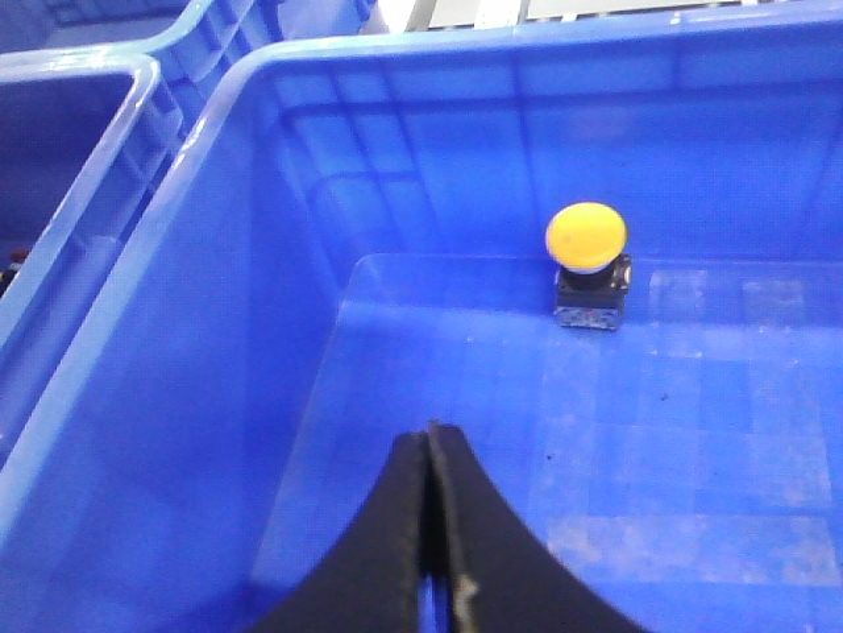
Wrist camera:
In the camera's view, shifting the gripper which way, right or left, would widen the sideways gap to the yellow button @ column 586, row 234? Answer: left
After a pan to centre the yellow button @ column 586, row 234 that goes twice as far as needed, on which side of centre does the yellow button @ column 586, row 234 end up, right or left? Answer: left
